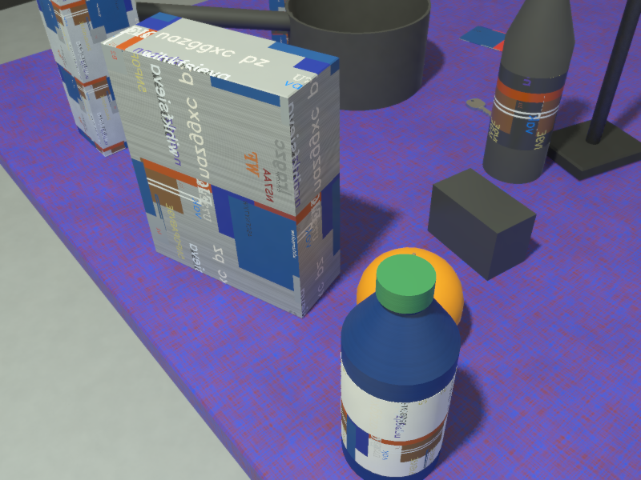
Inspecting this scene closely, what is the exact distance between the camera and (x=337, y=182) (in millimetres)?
477

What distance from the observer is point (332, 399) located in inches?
17.73

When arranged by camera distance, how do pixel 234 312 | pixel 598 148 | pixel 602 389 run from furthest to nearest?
pixel 598 148, pixel 234 312, pixel 602 389

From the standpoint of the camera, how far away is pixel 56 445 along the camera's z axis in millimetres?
1312

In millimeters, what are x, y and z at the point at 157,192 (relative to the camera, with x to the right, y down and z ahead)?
(-131, -38, 511)

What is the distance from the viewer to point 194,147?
17.77 inches

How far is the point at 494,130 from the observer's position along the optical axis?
614 mm

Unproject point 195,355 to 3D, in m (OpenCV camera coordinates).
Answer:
(-0.095, 0.088, 0.482)

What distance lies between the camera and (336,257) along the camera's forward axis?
1.720ft

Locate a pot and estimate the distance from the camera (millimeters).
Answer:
(362, 56), 698 millimeters

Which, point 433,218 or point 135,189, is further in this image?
point 135,189

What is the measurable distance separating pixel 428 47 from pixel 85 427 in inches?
40.80

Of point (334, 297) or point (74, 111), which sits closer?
point (334, 297)

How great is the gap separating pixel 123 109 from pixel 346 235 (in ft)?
0.73

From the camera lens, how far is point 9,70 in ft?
2.77

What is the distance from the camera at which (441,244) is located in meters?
0.57

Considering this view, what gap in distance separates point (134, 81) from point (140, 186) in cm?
10.2

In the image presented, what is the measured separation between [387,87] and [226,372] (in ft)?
1.33

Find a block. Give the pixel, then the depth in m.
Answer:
(480, 223), 0.512 m
